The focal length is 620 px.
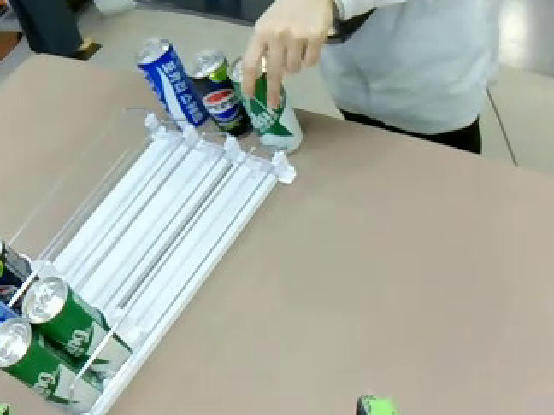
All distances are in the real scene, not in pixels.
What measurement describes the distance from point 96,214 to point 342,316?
0.371 metres

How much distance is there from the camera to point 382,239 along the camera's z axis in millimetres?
649

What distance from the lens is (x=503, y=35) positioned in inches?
80.50

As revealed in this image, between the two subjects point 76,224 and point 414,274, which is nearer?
point 414,274

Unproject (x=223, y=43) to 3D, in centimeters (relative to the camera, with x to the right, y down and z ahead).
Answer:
(-21.3, -67.8, 250.5)

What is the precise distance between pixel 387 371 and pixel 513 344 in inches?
4.77

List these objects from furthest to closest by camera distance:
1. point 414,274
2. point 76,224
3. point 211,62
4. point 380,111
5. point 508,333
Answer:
point 380,111
point 76,224
point 211,62
point 414,274
point 508,333

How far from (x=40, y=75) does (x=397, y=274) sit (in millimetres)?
805

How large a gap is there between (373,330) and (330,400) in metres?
0.080

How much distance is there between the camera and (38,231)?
2.730ft

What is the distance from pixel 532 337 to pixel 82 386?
44.1cm

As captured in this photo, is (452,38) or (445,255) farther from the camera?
(452,38)

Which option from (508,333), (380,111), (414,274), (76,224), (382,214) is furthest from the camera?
(380,111)

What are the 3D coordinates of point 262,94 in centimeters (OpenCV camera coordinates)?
(-1.5, -12.7, 69.4)

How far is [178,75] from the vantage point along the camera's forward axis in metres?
0.787

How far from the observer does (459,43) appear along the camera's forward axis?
0.837m

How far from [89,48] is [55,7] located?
32.2 centimetres

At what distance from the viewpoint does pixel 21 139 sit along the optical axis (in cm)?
98.9

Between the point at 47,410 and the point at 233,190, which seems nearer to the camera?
the point at 47,410

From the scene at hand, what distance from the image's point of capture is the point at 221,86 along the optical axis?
73.9cm

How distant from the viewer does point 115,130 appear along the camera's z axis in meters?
0.908

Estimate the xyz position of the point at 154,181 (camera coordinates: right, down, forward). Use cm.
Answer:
(-15.9, -3.4, 80.0)

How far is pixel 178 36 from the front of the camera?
2647mm
